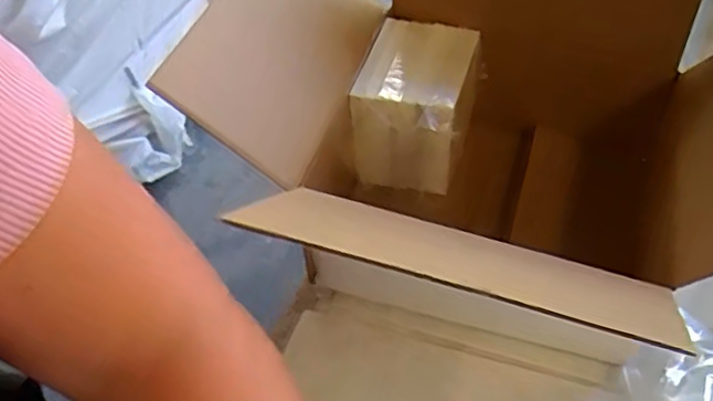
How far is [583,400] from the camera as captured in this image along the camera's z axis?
0.473 metres

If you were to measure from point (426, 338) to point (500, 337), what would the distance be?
0.182 ft

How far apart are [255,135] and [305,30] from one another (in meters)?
0.097

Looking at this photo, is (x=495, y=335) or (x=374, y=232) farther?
(x=495, y=335)

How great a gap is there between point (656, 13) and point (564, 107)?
5.75 inches

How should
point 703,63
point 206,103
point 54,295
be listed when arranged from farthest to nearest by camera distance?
point 703,63, point 206,103, point 54,295

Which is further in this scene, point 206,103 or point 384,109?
point 384,109

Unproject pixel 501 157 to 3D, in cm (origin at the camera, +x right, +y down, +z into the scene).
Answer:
(14.0, -4.1, 65.1)

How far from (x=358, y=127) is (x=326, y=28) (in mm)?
80

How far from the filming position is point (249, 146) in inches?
18.21

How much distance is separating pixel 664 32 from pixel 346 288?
0.335m

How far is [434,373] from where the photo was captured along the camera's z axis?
19.73 inches

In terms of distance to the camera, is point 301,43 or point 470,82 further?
point 470,82

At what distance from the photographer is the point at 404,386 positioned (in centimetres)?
49.8

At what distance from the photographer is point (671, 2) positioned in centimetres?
51.0

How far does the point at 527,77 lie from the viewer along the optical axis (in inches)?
25.83

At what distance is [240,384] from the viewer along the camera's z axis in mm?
312

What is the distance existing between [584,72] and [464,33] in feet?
0.451

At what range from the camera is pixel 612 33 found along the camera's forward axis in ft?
1.874

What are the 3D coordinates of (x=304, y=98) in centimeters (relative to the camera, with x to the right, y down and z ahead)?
(-3.5, -7.1, 49.8)

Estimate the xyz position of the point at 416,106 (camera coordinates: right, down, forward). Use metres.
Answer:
(0.046, -0.070, 0.517)

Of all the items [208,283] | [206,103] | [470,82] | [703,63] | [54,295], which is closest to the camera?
[54,295]

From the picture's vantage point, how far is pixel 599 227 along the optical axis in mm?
619
